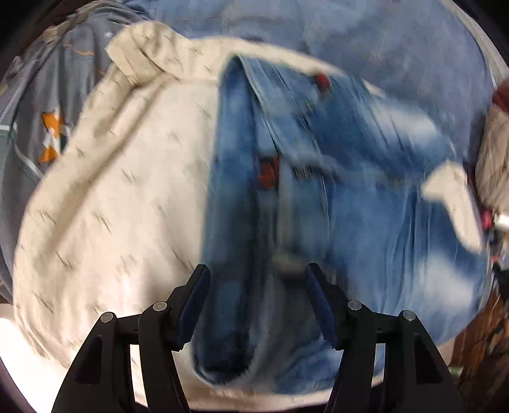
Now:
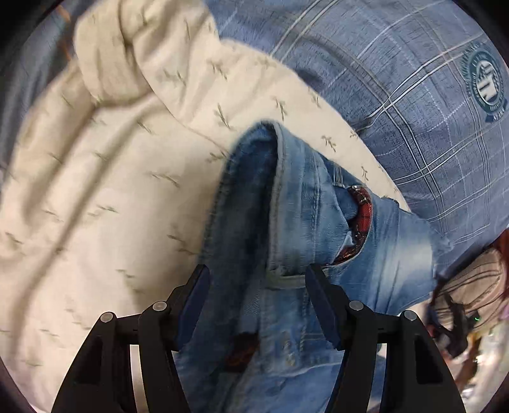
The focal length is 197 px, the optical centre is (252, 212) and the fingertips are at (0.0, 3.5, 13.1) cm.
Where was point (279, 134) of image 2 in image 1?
[242, 59]
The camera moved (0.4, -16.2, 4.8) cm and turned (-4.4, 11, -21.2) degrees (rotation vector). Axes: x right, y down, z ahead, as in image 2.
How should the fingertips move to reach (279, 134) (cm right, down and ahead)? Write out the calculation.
In image 1: (242, 59)
Lens distortion: too large to triangulate
Estimated depth ≈ 13.7 cm
Right of the camera ≈ 2.0 cm
Down from the camera ≈ -5.8 cm
From the fingertips = (right, down, depth) − fingertips = (2.0, -5.8, 13.7) − (0.0, 3.5, 13.1) = (2.0, -9.3, 0.6) cm
Between the fingers? no
